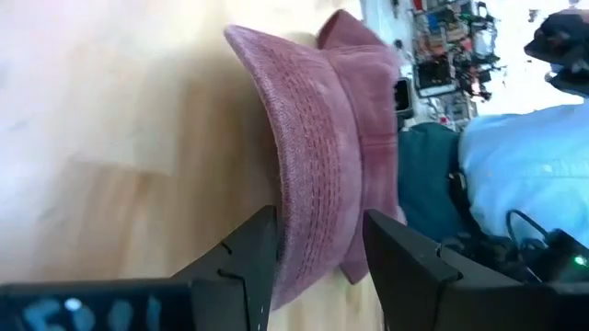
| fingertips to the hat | 73 mm. |
